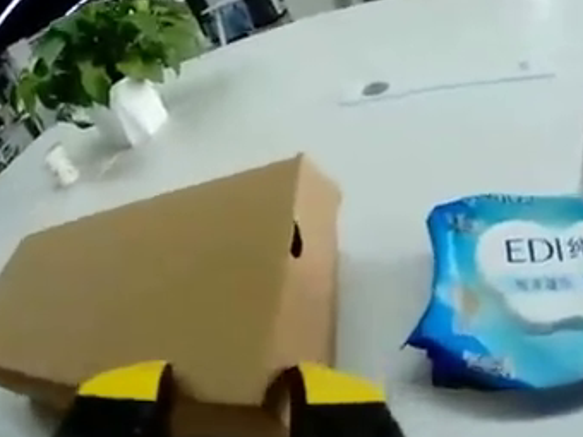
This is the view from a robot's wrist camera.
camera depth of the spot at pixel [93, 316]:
0.150 m
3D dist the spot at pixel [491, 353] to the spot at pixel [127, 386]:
0.153 m
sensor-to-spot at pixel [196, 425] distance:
0.126 m
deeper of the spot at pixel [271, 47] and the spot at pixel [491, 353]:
the spot at pixel [271, 47]
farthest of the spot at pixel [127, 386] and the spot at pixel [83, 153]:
the spot at pixel [83, 153]
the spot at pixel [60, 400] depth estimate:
0.150 m
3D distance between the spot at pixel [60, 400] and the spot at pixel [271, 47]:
0.852 m
